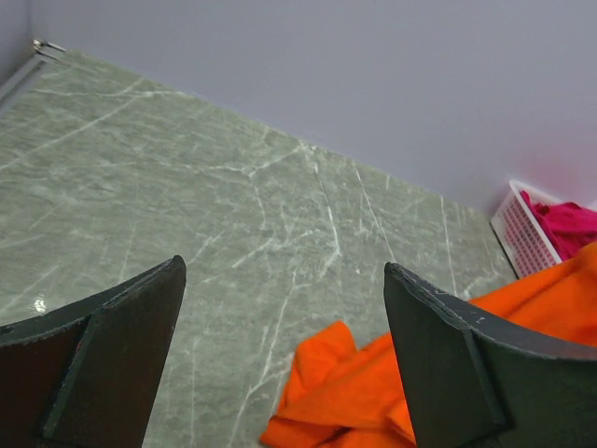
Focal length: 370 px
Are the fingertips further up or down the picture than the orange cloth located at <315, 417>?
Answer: Up
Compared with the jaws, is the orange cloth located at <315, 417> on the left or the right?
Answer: Right
